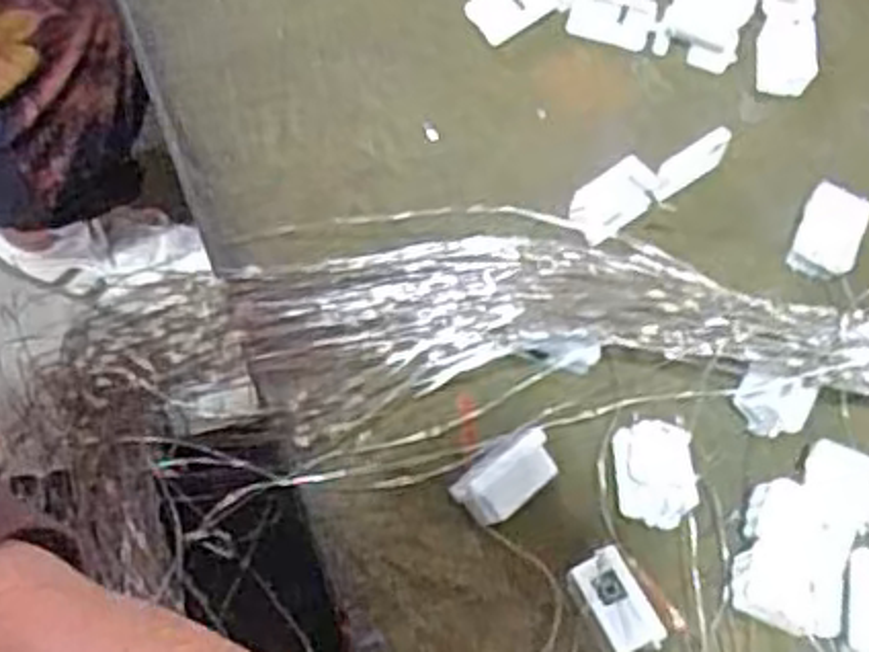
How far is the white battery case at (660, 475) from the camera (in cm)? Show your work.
Edge pixels: (659, 419), (660, 530)
Real size: about 3.0 cm
Size in the image = sqrt((660 - 659)^2 + (530 - 419)^2) = 111 px
Focal length: about 1160 px
Depth = focal length * real size / size in the image = 1160 * 3.0 / 111 = 31.4 cm
